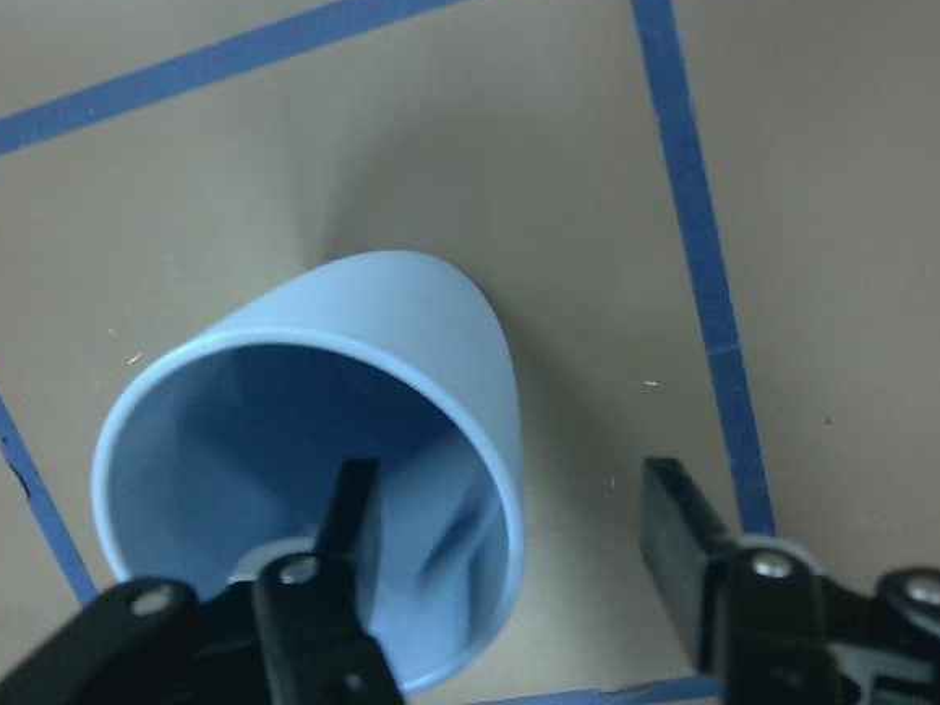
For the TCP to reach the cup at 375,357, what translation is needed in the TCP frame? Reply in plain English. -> In the tool frame, the cup at 375,357 is offset from the fingertips by 1.0 inches left, 1.5 inches up and 1.2 inches back.
